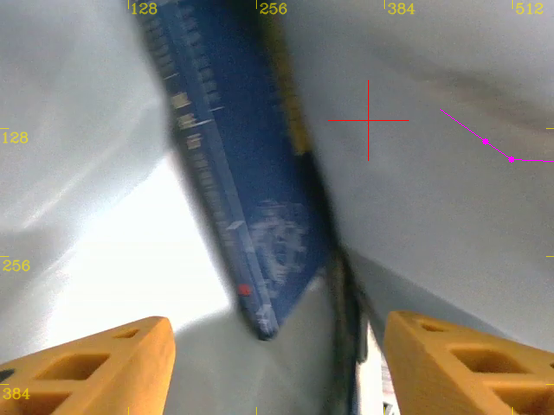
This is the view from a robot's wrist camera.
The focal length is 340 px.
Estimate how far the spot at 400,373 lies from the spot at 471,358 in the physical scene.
1.8 cm
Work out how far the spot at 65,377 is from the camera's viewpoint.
7.1 cm
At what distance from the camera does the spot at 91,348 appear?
7.3 cm
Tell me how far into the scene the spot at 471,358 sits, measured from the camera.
7.2 cm
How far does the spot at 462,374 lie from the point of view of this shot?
6.0 cm
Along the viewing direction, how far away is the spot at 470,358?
7.2 cm
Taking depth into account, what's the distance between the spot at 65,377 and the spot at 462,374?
7.9 cm
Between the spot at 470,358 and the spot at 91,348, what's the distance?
8.2 cm
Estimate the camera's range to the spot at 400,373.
8.4 cm
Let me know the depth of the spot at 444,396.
6.3 cm
